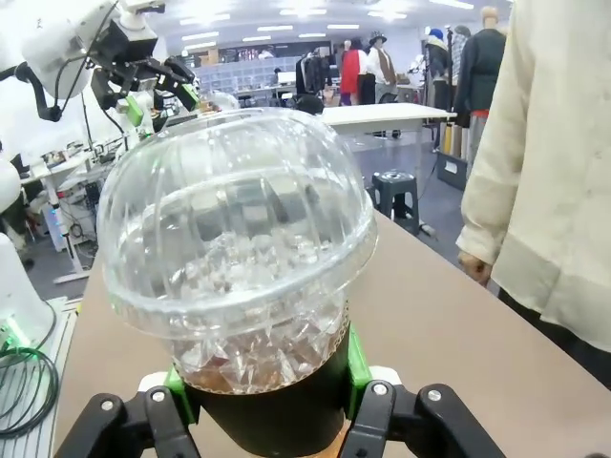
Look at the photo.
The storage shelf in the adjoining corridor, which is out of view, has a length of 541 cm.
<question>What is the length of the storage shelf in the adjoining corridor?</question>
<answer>The storage shelf in the adjoining corridor is 541 cm long.</answer>
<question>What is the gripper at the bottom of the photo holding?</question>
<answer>The gripper is holding a dark cup with a clear domed lid.</answer>
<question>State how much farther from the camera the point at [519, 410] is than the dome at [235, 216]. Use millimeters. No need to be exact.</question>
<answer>Around 189 millimetres</answer>
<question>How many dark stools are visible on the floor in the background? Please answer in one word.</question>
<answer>One</answer>
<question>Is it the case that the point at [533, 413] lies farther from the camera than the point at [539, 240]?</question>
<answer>No</answer>
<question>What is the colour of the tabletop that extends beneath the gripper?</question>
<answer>Light brown</answer>
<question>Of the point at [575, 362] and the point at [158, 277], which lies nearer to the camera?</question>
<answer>The point at [158, 277]</answer>
